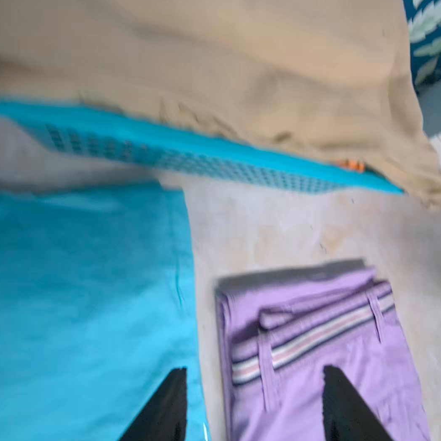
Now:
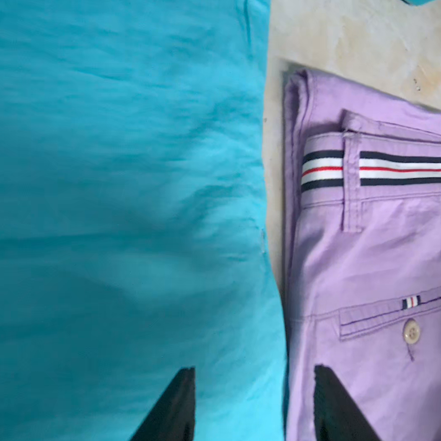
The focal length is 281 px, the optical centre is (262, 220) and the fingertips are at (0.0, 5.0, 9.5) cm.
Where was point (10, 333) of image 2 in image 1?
out of view
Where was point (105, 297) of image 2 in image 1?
out of view
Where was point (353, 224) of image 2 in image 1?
[272, 403]
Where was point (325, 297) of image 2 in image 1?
out of view
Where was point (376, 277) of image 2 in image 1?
[299, 434]
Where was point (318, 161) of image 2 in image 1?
[241, 364]
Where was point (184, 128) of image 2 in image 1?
[141, 380]
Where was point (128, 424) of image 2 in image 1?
out of view
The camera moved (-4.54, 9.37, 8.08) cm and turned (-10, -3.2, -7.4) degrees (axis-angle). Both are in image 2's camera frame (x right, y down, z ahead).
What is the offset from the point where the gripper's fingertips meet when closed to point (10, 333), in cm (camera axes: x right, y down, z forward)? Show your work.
Same point in image 1: out of view, so can't triangulate
Depth ≈ 9.6 cm
Right of the camera ≈ -8.6 cm
Down from the camera ≈ 3.6 cm
Offset = (right, down, depth) − fingertips = (-8.6, 3.6, 9.6) − (0.0, 5.0, 9.5) = (-8.6, -1.4, 0.1) cm
Between the fingers? no
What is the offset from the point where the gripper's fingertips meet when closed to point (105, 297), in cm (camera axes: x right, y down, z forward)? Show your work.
Same point in image 1: out of view, so can't triangulate
Depth ≈ 10.8 cm
Right of the camera ≈ -6.0 cm
Down from the camera ≈ 2.8 cm
Offset = (right, down, depth) − fingertips = (-6.0, 2.8, 10.8) − (0.0, 5.0, 9.5) = (-6.0, -2.2, 1.3) cm
Between the fingers? no
